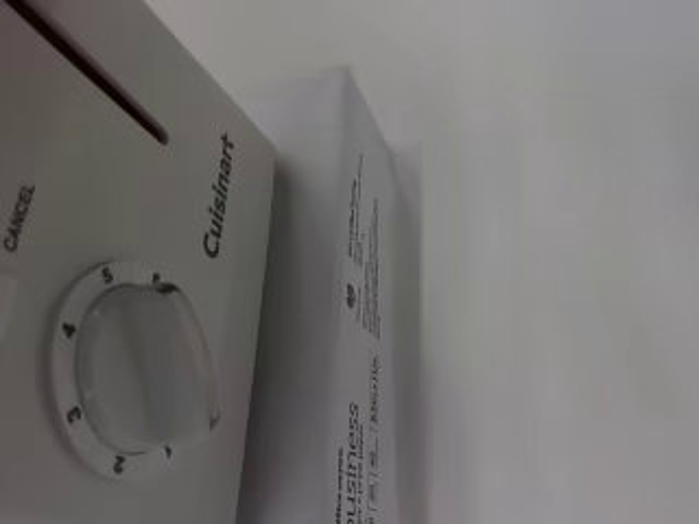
distance from the printed box @ (361, 361) to the numbered dial @ (136, 370)?
8.5 centimeters
distance from the spot at pixel (466, 228) to the spot at pixel (256, 315)?
10.4 centimeters
distance from the spot at pixel (470, 149) to the spot at pixel (263, 348)?
13.5 centimeters
distance from the spot at pixel (169, 215) to the spot at pixel (459, 88)?
17.6 centimeters
Please report the distance between the lens and the printed box @ (361, 361).
22.3 centimeters
Compute the depth of the numbered dial @ (136, 370) in camera coordinates.
15.8 centimeters
